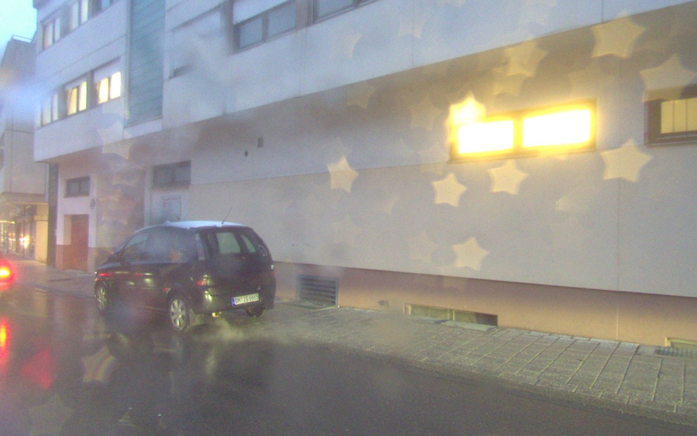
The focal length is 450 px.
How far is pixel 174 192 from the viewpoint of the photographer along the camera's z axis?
496 inches

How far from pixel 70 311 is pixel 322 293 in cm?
1354

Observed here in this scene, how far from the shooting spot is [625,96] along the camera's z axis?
6.07 meters

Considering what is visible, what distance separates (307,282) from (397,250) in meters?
2.29

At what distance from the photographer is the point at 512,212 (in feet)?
22.5

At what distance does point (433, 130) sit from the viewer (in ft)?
25.2

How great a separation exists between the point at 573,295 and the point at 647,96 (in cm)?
267

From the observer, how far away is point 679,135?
577cm

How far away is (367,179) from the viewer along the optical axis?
8.49 meters

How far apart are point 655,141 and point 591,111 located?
0.86 meters

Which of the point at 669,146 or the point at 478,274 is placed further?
the point at 478,274

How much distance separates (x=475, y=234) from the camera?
7.19 metres

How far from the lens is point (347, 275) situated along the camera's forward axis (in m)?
8.67

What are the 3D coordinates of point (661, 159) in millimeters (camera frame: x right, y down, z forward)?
(3892, -711, 5839)

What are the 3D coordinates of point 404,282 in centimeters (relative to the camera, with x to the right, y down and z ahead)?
(97, 111, 795)

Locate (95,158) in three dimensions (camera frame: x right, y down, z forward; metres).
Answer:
(-9.16, -2.11, 15.62)

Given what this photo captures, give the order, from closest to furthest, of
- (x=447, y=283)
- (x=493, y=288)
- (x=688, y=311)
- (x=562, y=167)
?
(x=688, y=311) → (x=562, y=167) → (x=493, y=288) → (x=447, y=283)

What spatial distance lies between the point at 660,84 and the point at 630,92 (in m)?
0.31

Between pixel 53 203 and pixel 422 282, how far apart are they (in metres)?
19.3

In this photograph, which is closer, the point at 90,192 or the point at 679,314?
the point at 679,314

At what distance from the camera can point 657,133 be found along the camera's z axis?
5927 mm

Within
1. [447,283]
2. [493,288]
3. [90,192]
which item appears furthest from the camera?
[90,192]
